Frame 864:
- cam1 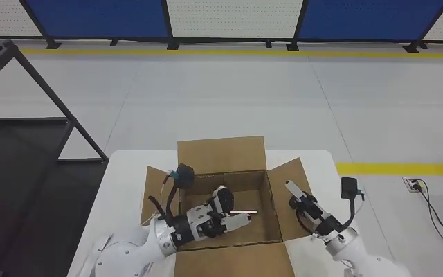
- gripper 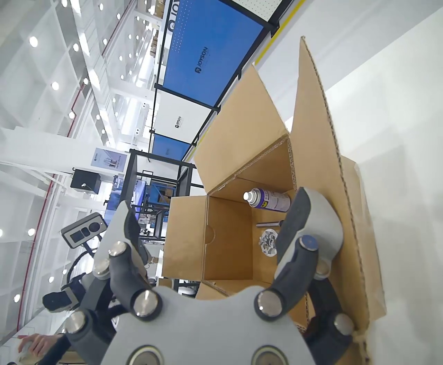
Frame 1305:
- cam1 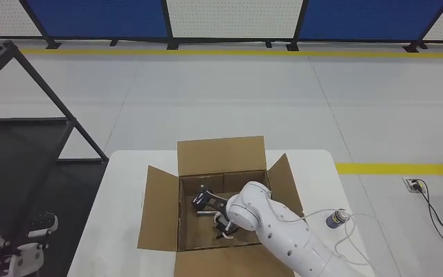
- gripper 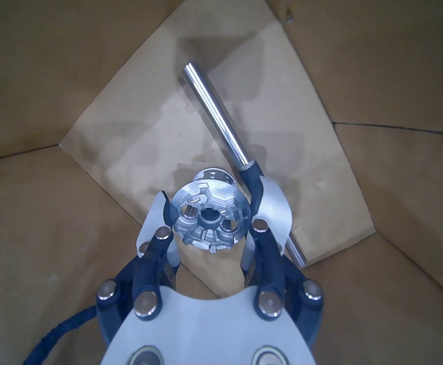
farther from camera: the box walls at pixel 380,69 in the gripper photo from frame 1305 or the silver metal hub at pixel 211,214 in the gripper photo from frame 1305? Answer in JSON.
{"value": "silver metal hub"}
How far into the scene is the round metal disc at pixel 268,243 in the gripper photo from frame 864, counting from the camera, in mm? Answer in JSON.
{"value_mm": 359}
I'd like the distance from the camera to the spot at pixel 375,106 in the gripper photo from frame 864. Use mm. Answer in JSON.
{"value_mm": 259}
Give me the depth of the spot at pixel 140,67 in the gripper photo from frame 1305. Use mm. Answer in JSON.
{"value_mm": 129}
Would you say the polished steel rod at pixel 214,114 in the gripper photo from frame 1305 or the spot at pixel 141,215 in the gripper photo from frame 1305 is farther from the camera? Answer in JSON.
{"value": "spot at pixel 141,215 in the gripper photo from frame 1305"}
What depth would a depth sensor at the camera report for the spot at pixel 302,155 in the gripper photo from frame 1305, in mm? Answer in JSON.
{"value_mm": 153}
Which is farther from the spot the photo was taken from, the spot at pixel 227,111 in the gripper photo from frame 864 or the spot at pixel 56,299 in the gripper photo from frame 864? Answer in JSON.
{"value": "spot at pixel 227,111 in the gripper photo from frame 864"}
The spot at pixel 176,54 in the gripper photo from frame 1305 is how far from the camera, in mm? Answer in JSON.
{"value_mm": 124}
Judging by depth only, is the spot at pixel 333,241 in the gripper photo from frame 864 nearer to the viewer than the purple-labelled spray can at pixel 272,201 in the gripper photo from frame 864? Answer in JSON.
{"value": true}
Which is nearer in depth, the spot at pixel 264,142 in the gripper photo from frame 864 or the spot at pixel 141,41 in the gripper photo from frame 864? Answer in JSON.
{"value": "spot at pixel 264,142 in the gripper photo from frame 864"}
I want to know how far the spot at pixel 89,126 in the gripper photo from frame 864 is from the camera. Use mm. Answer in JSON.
{"value_mm": 4428}
